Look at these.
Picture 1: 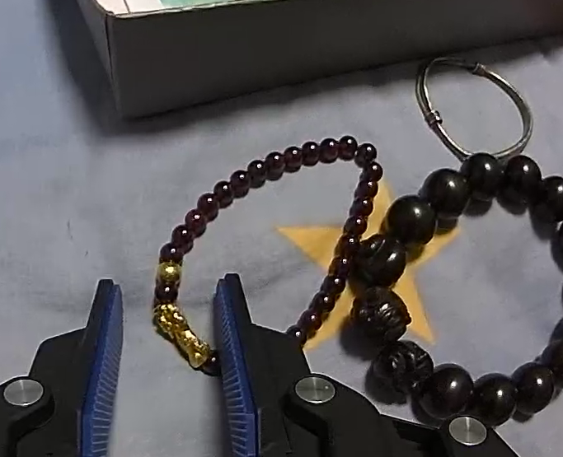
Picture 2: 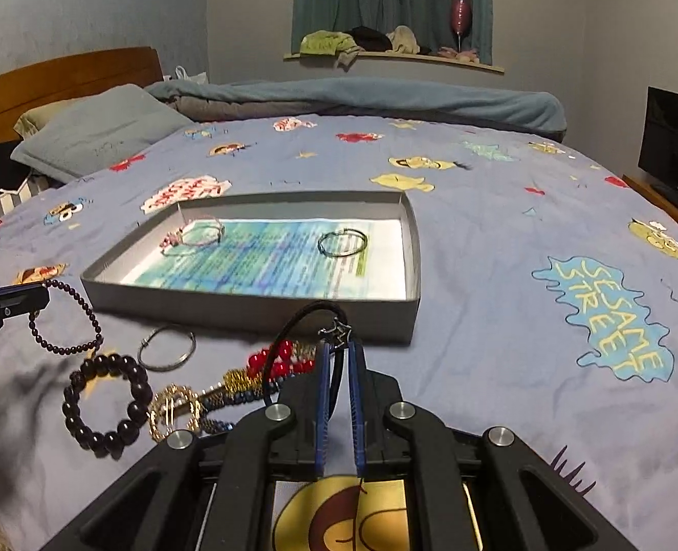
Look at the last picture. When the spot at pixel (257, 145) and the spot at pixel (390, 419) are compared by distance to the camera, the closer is the spot at pixel (390, 419).
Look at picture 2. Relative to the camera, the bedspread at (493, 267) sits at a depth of 264 mm.
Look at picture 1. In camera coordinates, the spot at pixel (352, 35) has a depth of 144 mm.
